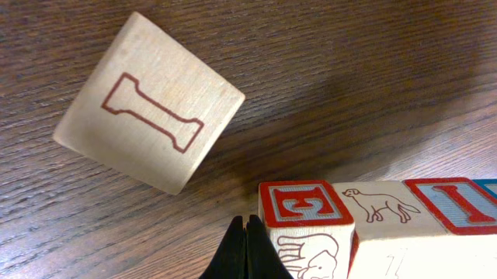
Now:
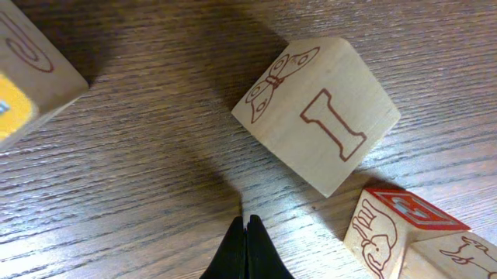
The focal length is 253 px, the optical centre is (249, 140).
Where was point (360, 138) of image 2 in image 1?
[195, 125]
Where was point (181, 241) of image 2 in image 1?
[62, 257]
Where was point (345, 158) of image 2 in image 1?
[183, 149]
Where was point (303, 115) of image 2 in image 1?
[105, 105]
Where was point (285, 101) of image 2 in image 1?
[81, 92]
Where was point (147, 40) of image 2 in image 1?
out of view
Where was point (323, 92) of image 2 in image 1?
[125, 77]
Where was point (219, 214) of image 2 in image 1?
[102, 222]
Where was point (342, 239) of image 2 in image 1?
hidden
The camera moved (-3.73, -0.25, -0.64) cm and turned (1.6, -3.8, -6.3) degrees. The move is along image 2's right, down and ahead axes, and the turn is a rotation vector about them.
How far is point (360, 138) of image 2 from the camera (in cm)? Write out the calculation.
In image 1: (195, 125)
Lens distortion: small
Without the rotation = (195, 125) rotated by (-1.6, 3.8, 6.3) degrees = (214, 127)
Parallax in x = 214 − 360 = -146 px
Pixels from centre = 214 − 249 = -35 px
Depth = (focal length × move right − pixels from centre × move ahead) ÷ parallax = (253 × (-3.73) − (-35) × (-0.64)) ÷ (-146) = (-943.69 − 22.4) ÷ (-146) = -966.09 ÷ (-146) = 6.6 cm
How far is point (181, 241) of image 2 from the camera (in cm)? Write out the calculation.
In image 1: (62, 257)
Lens distortion: small
Without the rotation = (62, 257) rotated by (-1.6, 3.8, 6.3) degrees = (73, 240)
Parallax in x = 73 − 181 = -108 px
Pixels from centre = 73 − 249 = -176 px
Depth = (focal length × move right − pixels from centre × move ahead) ÷ parallax = (253 × (-3.73) − (-176) × (-0.64)) ÷ (-108) = (-943.69 − 112.64) ÷ (-108) = -1056.33 ÷ (-108) = 9.8 cm
